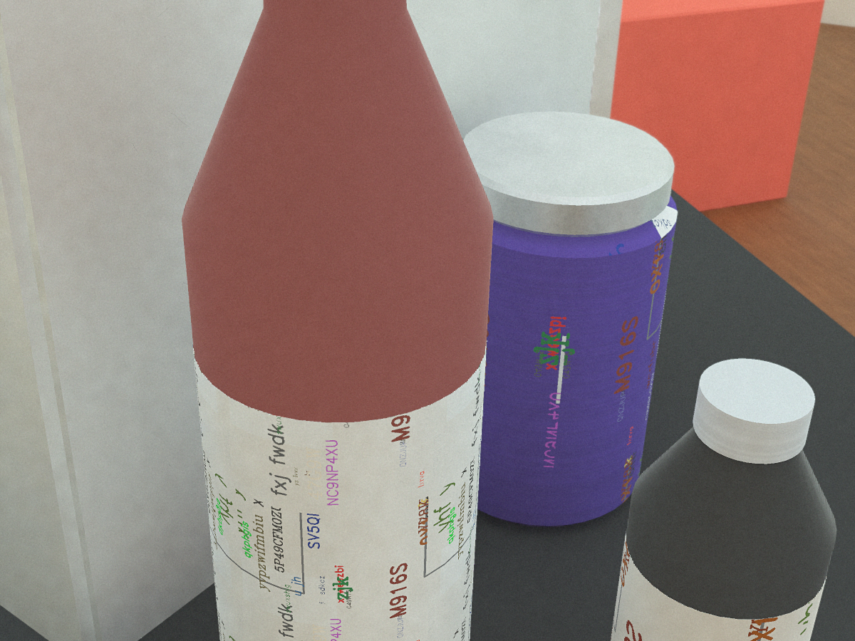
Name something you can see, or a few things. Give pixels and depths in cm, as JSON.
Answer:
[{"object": "jar", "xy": [570, 310], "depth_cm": 42.6}]

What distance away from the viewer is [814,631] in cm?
44.1

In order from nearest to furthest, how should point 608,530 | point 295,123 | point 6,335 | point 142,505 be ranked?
point 295,123 → point 6,335 → point 142,505 → point 608,530

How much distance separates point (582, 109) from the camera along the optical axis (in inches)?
22.04

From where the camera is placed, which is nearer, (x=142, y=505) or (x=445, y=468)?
(x=445, y=468)

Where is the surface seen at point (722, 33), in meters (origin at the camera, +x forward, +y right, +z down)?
(2.143, 0.512, -0.497)

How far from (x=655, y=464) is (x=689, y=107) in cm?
193.3

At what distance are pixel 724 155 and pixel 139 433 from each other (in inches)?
79.63

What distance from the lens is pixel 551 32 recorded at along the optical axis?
20.25 inches

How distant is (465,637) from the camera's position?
364 mm

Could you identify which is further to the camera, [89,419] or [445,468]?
[89,419]

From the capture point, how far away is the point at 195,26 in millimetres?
354

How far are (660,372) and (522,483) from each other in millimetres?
139

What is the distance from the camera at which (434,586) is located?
33.2 cm

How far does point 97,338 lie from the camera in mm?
365

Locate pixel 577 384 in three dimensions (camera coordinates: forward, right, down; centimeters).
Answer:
(44.3, 5.4, 2.3)

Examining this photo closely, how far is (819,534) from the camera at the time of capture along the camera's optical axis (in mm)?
334

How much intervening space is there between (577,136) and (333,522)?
0.664ft
